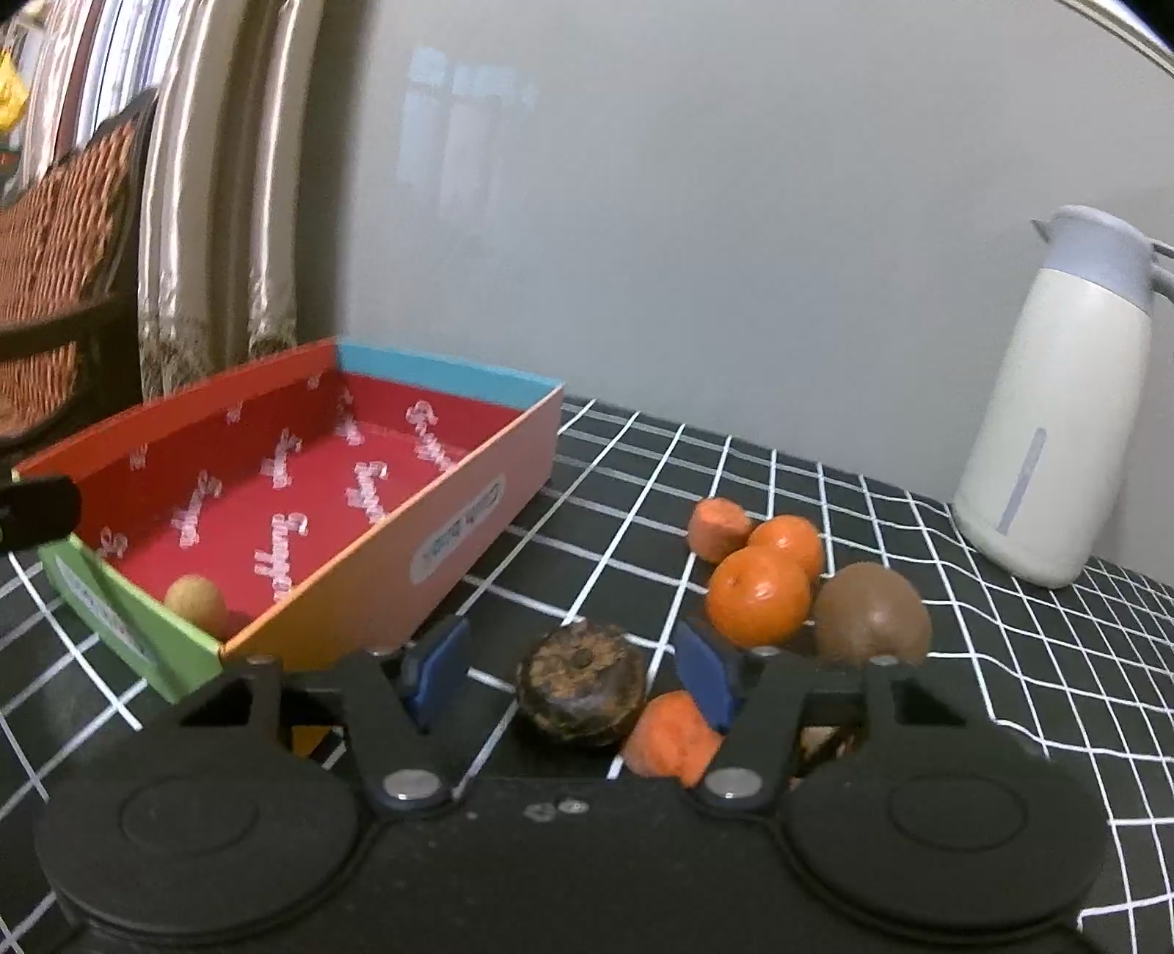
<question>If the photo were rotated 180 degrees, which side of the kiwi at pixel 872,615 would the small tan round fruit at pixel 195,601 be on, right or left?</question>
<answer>Right</answer>
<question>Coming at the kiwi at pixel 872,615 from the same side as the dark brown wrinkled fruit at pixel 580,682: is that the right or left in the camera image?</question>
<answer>Left</answer>
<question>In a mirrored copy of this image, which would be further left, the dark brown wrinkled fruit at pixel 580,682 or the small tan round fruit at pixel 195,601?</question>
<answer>The dark brown wrinkled fruit</answer>
